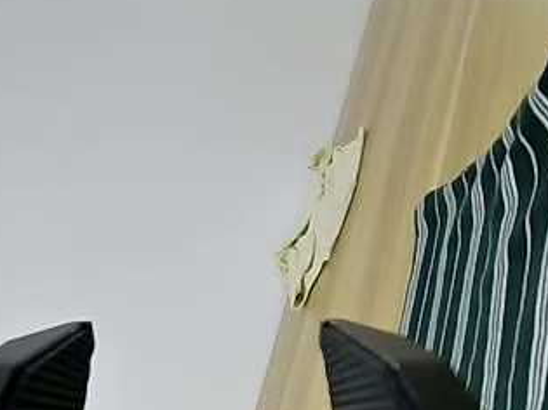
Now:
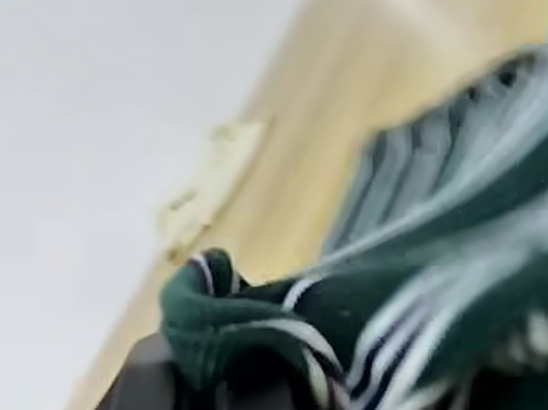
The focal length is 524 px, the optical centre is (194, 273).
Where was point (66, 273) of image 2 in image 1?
[201, 345]
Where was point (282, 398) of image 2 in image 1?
on the gripper
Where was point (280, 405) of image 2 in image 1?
on the gripper
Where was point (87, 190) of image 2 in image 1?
[199, 260]
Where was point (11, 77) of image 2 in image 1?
[107, 180]
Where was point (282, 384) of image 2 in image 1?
on the gripper
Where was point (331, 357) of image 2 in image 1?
on the gripper
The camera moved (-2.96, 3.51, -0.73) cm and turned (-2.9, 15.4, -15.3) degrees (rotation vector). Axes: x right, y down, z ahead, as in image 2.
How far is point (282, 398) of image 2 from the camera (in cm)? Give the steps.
Same point in image 1: it moves with the camera, so can't triangulate
Depth: about 6.8 cm
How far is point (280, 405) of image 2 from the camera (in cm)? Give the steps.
Same point in image 1: it moves with the camera, so can't triangulate
Depth: about 6.7 cm
